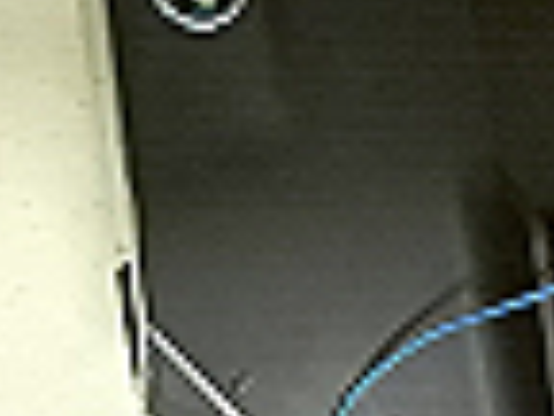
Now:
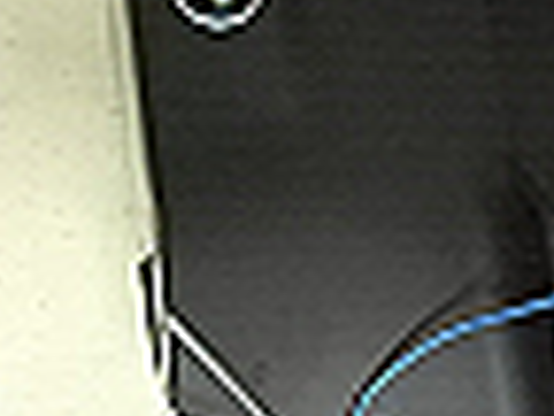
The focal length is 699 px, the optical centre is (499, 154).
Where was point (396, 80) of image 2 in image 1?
[381, 83]
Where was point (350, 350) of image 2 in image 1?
[333, 356]
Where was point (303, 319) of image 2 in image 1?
[286, 325]
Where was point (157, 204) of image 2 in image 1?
[136, 209]
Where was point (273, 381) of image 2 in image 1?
[257, 390]
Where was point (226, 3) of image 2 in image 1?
[211, 3]
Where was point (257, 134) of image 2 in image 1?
[239, 137]
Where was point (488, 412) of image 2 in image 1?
out of view
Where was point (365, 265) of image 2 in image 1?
[349, 270]
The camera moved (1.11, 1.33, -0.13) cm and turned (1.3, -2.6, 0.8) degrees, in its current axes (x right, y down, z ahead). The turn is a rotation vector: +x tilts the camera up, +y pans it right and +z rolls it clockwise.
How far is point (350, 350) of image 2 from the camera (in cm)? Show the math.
Same point in image 1: (333, 356)
Lens distortion: small
Without the rotation = (333, 356) rotated by (-1.3, 2.6, -0.8) degrees = (368, 373)
Shift in y = 373 − 350 = 23 px
Pixels from centre = 373 − 154 = 219 px
Depth = (focal length × move down − pixels from centre × move ahead) / shift = (699 × 1.33 − 219 × (-0.13)) / 23 = (929.67 − (-28.47)) / 23 = 958.14 / 23 = 41.7 cm
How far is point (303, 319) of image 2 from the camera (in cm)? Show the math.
Same point in image 1: (286, 325)
Lens distortion: small
Without the rotation = (286, 325) rotated by (-1.3, 2.6, -0.8) degrees = (322, 342)
Shift in y = 342 − 319 = 23 px
Pixels from centre = 342 − 154 = 188 px
Depth = (focal length × move down − pixels from centre × move ahead) / shift = (699 × 1.33 − 188 × (-0.13)) / 23 = (929.67 − (-24.44)) / 23 = 954.11 / 23 = 41.5 cm
